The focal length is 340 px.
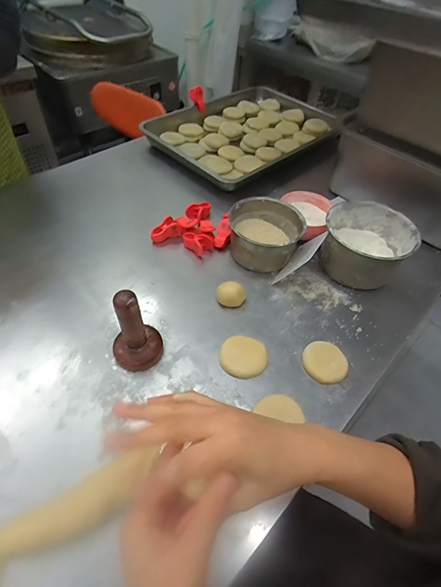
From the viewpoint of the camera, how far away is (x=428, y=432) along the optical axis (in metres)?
1.446

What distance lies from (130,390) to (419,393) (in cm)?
144.9

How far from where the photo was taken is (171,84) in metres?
1.641

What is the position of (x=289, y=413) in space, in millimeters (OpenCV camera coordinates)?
(89, 157, 441)

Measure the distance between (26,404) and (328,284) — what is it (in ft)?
1.641

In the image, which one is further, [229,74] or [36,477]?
[229,74]

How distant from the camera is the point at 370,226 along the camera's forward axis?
65.0 centimetres

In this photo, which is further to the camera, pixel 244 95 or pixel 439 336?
pixel 439 336

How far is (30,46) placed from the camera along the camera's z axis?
142.0 cm

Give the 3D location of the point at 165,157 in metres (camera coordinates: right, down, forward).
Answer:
(-0.135, -0.334, 0.833)

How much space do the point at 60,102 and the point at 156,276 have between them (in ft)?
4.508

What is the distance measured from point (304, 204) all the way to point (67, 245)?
47.1 cm

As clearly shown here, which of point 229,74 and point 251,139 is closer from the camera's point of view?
point 251,139

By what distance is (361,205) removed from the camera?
0.627 metres

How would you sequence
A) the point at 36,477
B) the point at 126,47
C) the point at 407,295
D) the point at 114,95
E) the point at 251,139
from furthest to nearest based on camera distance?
the point at 126,47
the point at 114,95
the point at 251,139
the point at 407,295
the point at 36,477

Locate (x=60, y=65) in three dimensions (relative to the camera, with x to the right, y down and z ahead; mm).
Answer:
(-656, -934, 1391)

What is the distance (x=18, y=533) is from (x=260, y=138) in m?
0.893

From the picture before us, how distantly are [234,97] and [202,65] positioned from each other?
961 mm

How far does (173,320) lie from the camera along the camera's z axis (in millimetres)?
530

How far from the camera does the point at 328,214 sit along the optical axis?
600 millimetres

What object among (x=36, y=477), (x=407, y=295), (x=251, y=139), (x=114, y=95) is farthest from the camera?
(x=114, y=95)

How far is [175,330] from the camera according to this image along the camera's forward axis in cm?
51.9

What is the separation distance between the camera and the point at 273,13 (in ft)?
4.760
